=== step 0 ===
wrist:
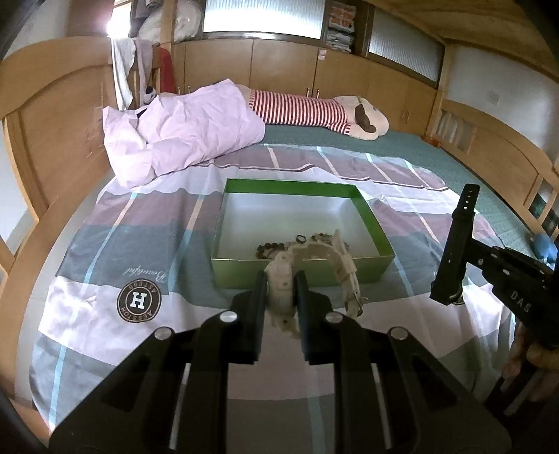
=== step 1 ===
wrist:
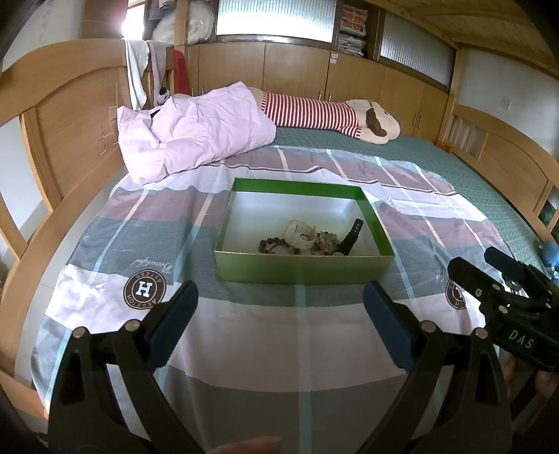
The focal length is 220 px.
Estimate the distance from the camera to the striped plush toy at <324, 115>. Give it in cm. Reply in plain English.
Seen from the camera, the striped plush toy at <324, 115> lies at a depth of 99.0cm.
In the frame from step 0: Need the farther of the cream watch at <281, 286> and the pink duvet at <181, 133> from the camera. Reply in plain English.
Seen from the camera, of the cream watch at <281, 286> and the pink duvet at <181, 133> the further one is the pink duvet.
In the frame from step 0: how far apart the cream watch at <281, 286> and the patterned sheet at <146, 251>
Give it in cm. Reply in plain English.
As the crow flies, the cream watch at <281, 286> to the patterned sheet at <146, 251> is 33.8cm.
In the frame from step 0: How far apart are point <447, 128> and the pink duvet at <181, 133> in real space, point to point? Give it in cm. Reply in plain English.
As the crow flies, point <447, 128> to the pink duvet at <181, 133> is 177.8cm.
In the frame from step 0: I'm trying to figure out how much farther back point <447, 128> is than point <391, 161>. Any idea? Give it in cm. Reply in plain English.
Taking point <391, 161> as the reference, point <447, 128> is farther away by 38.9cm.
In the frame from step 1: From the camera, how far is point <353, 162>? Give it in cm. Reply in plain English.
The distance between the lens and point <353, 162> is 73.0cm.
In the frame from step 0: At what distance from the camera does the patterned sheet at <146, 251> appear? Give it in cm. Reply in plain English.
The patterned sheet at <146, 251> sits 33.7cm from the camera.
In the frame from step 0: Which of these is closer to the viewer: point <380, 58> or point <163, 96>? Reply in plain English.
From the camera's viewpoint, the closer of point <380, 58> and point <163, 96> is point <163, 96>.
